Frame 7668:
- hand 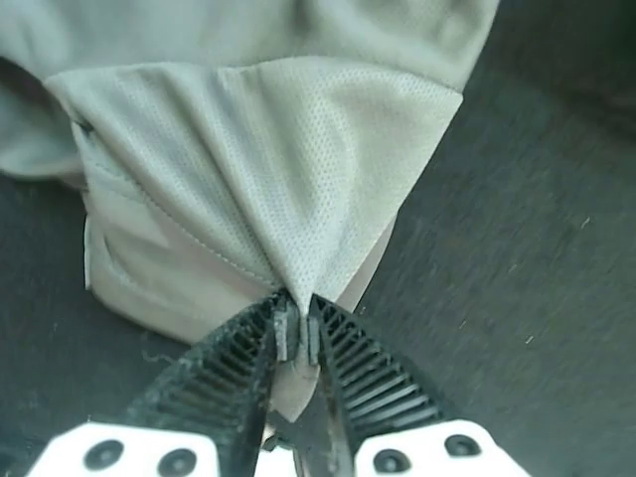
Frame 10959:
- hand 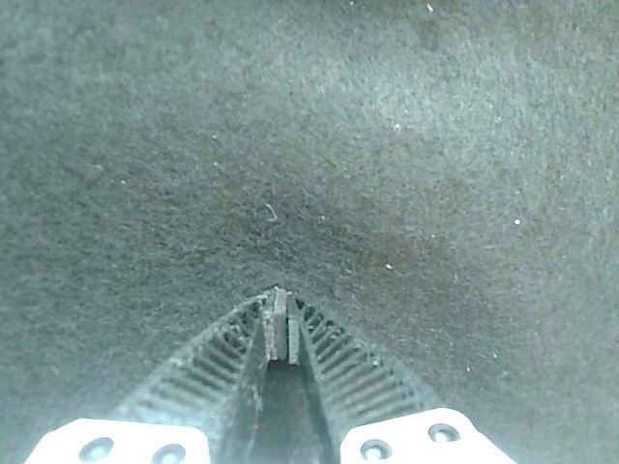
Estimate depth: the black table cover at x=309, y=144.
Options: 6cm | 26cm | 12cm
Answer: 12cm
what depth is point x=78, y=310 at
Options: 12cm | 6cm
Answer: 12cm
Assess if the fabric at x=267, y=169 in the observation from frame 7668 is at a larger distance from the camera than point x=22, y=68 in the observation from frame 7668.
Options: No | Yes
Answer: No
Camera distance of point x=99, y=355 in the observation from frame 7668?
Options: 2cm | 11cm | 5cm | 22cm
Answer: 22cm
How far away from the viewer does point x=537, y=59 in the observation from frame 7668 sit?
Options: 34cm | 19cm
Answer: 19cm
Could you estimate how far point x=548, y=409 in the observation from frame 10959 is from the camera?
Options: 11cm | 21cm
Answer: 11cm
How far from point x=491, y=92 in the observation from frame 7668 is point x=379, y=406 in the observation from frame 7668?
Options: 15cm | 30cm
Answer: 15cm
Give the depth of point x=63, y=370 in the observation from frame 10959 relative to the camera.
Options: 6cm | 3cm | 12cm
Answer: 12cm
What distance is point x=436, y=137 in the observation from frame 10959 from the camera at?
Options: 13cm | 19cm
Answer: 13cm
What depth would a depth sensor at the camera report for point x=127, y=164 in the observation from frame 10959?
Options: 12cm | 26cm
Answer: 12cm
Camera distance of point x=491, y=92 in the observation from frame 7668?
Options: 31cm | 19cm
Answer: 19cm
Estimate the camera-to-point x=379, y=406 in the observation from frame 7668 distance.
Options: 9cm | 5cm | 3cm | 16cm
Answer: 9cm
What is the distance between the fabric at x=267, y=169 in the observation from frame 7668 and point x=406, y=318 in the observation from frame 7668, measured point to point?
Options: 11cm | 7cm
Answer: 11cm
